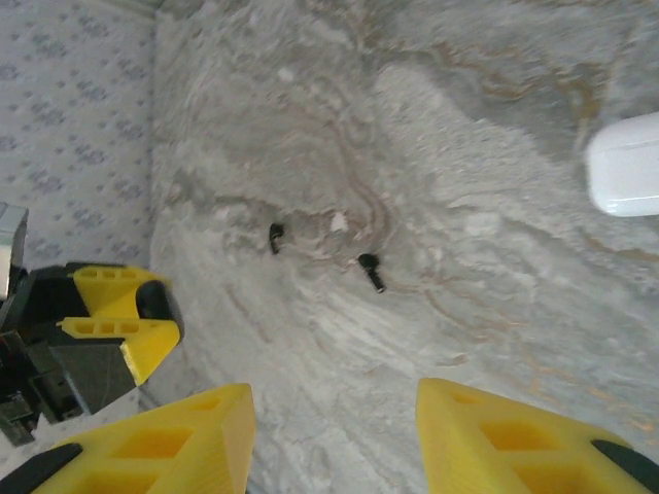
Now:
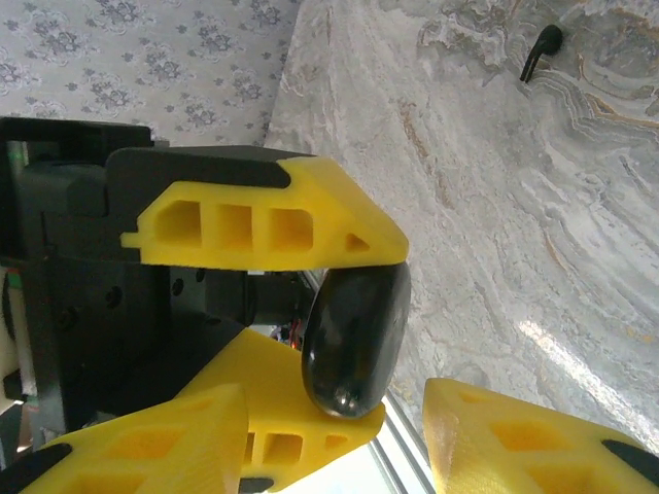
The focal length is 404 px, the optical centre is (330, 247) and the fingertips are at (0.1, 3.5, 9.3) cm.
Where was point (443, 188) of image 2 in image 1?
[262, 331]
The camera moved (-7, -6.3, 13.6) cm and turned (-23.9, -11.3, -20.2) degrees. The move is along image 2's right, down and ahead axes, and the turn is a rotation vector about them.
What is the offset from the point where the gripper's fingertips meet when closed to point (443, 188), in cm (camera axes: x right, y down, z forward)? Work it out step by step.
Match in image 1: (262, 331)
Lens distortion: small
Without the rotation = (262, 331) rotated by (23.9, 11.3, 20.2) degrees = (347, 148)
Shift in x = 347 - 443 = -96 px
Pixels from centre = 347 - 330 = 17 px
Depth = (focal length · move right - pixels from centre · move ahead) / shift = (404 · (-7) - 17 · 13.6) / (-96) = (-2828 - 231.2) / (-96) = -3059.2 / (-96) = 31.9 cm
Right of the camera = (x - centre x) · depth / focal length = (443 - 330) · 31.9 / 404 = 8.9 cm
Down from the camera = (y - centre y) · depth / focal length = (188 - 247) · 31.9 / 404 = -4.7 cm
From the fingertips = (right, down, depth) - fingertips = (8.9, -4.7, 31.9) - (0.1, 3.5, 9.3) = (8.8, -8.2, 22.6) cm
Would closing now pinch that exact spot? no
